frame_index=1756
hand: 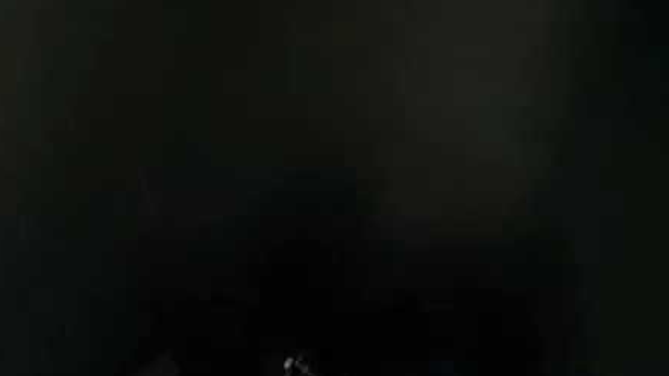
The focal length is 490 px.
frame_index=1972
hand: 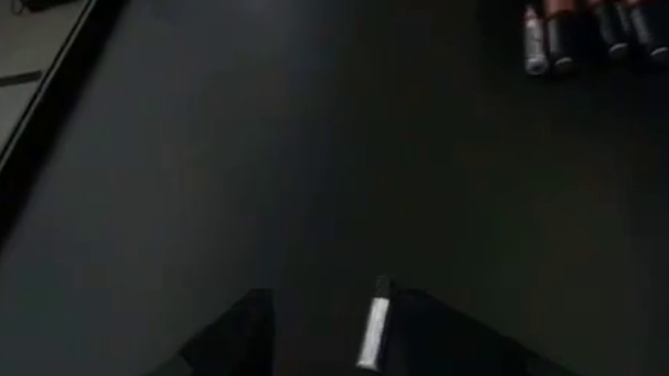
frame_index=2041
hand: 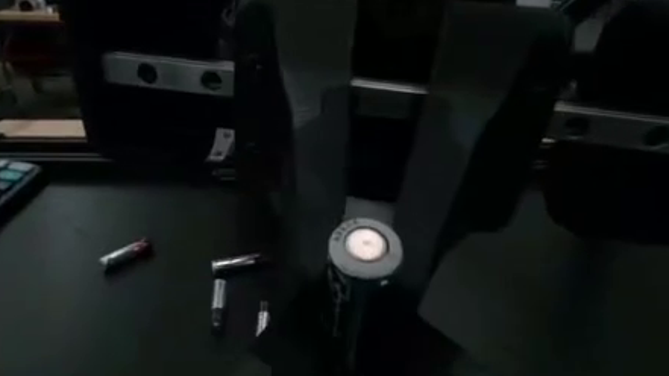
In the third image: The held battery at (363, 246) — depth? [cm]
7.7 cm
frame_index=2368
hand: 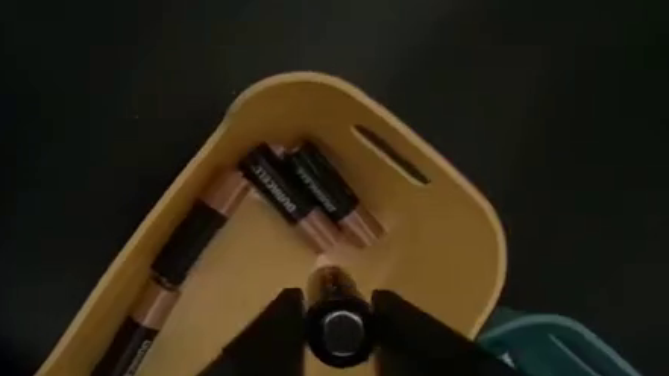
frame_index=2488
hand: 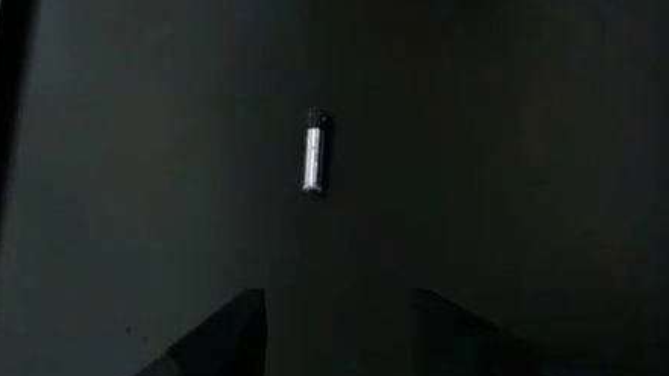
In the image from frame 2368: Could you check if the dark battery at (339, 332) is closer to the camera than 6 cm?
No
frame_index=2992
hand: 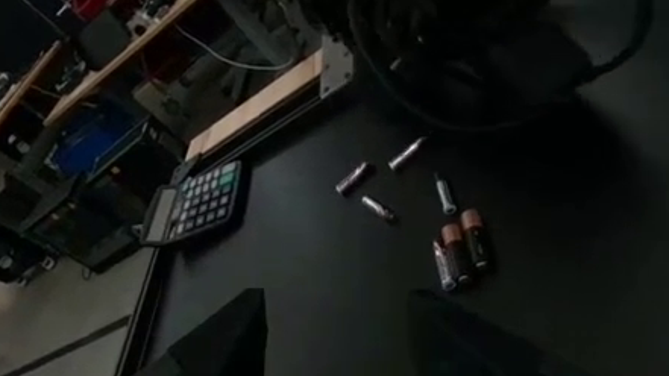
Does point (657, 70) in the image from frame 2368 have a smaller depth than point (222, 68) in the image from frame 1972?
Yes
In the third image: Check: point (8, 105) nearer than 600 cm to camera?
Yes
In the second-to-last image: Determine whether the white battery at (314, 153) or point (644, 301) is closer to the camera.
Point (644, 301)
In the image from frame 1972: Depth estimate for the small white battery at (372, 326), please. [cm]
22.1 cm
